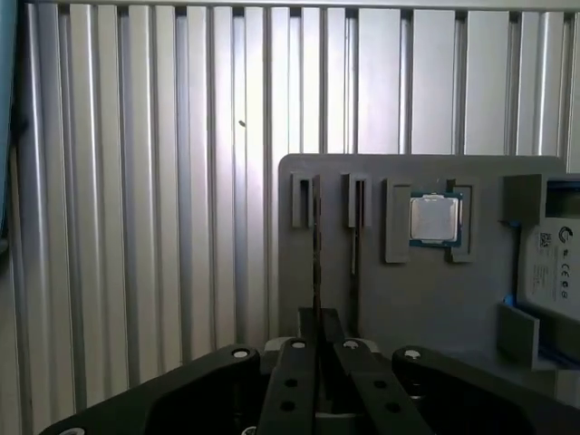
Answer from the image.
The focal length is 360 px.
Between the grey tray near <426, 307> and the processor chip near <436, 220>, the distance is 6.4 cm.
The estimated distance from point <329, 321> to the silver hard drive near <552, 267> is 16.9 cm.
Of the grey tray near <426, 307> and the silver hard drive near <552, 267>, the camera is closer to the silver hard drive.
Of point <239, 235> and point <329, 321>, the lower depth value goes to point <329, 321>.
